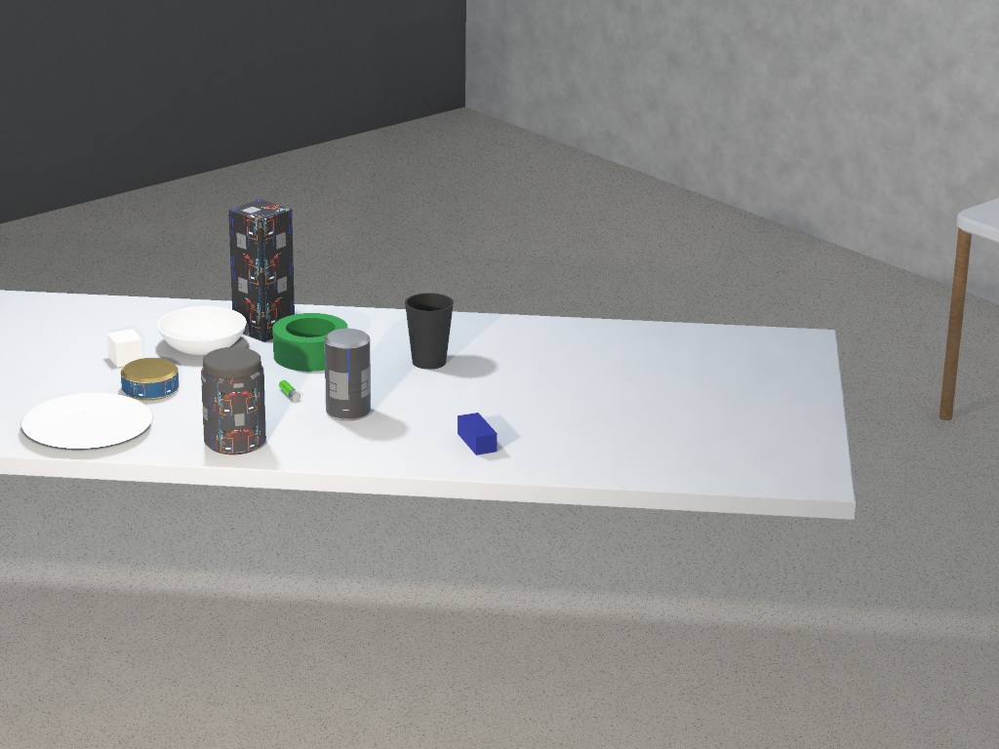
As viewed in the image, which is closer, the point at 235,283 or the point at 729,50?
the point at 235,283

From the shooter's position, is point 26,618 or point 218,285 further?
point 218,285

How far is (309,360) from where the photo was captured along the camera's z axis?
3.476 meters

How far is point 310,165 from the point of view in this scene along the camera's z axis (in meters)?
6.297

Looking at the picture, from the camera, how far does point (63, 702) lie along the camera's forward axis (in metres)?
3.814

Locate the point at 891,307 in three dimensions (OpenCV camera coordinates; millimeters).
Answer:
(930, -159, 5426)

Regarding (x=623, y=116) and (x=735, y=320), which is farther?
(x=623, y=116)

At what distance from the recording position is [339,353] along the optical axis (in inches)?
129.11

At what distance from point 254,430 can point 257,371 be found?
8.7cm

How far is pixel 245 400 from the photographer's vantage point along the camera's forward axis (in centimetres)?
318.5

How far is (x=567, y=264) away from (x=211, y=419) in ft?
8.311

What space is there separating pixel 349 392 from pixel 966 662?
1.314 m

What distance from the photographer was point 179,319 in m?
3.589

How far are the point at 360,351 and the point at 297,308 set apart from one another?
17.65 inches

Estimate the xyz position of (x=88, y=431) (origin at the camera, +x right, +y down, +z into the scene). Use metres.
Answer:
(-0.589, 0.082, 3.273)

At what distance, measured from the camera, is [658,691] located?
3.870 m

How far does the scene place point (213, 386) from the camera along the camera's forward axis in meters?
3.178

